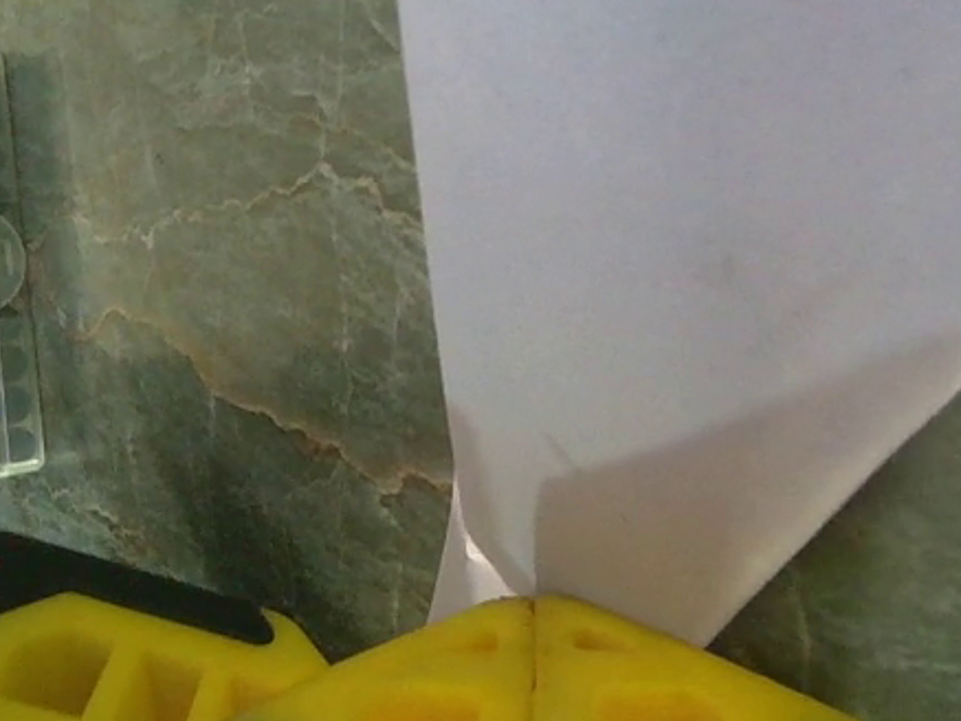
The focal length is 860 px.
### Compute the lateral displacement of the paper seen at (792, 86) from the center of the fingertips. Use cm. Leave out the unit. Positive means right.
2.0

